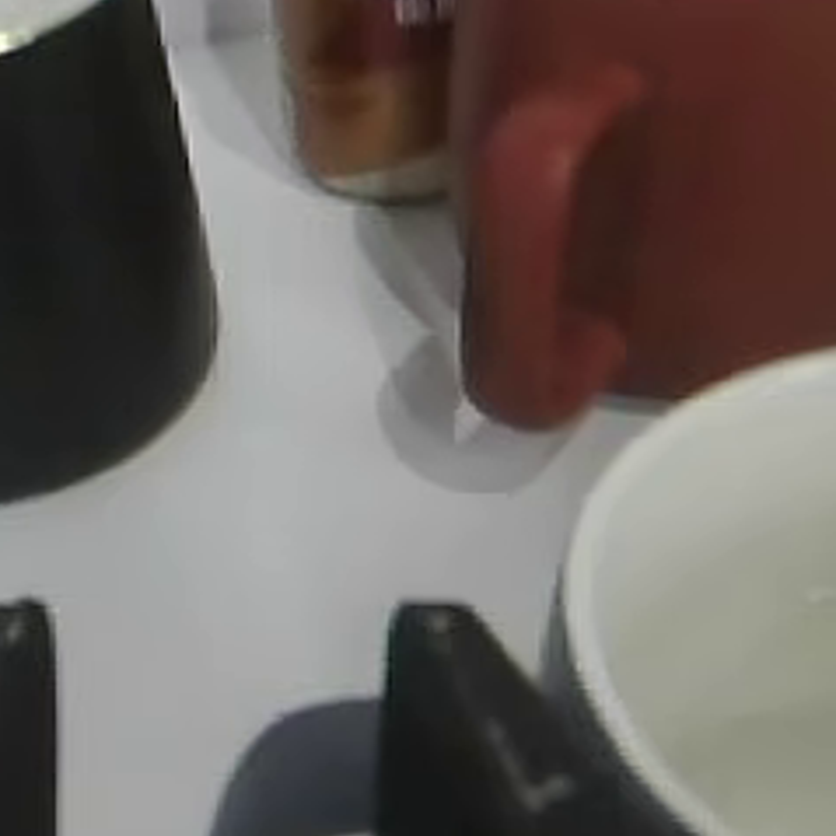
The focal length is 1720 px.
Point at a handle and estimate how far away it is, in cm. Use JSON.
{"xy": [540, 358], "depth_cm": 27.0}
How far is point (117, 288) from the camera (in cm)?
30.0
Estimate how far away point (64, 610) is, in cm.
28.1
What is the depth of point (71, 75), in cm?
28.1
